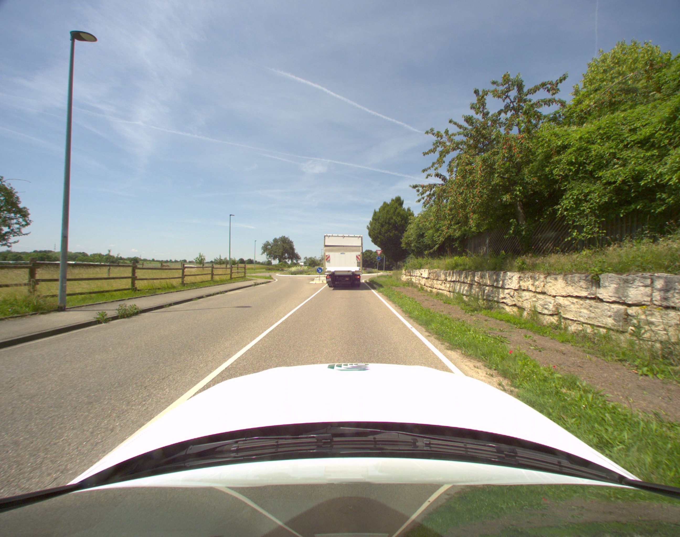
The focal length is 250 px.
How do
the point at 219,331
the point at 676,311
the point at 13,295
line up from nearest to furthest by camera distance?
the point at 676,311 < the point at 219,331 < the point at 13,295

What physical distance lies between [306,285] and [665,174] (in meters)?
19.4

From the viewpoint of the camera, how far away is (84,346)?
15.7 ft

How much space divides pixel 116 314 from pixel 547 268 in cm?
1186

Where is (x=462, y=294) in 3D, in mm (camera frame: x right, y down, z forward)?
(4977, 1128, 10733)

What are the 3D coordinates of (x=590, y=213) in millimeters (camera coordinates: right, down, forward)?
(6228, -1331, 6450)

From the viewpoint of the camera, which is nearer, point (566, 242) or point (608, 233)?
point (608, 233)

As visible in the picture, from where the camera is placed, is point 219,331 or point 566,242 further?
point 566,242

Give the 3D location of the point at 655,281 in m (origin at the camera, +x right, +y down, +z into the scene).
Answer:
(5.06, 0.24, 4.14)

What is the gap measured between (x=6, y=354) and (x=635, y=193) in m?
13.1

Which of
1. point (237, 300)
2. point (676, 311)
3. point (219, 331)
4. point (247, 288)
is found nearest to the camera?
point (676, 311)

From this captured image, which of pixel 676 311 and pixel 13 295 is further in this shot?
pixel 13 295

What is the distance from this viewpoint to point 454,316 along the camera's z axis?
7.98 m

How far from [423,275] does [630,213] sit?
1041cm

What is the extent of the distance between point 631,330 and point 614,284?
866 mm

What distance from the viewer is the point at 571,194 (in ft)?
21.9

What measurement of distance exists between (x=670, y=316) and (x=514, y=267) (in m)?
4.31

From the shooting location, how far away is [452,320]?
6985 mm

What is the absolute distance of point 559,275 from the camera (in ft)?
19.6

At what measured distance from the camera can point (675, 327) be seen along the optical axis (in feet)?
12.5

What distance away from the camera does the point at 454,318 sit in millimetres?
7388

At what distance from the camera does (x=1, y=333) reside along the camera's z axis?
5.09m

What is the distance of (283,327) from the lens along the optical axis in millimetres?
6384
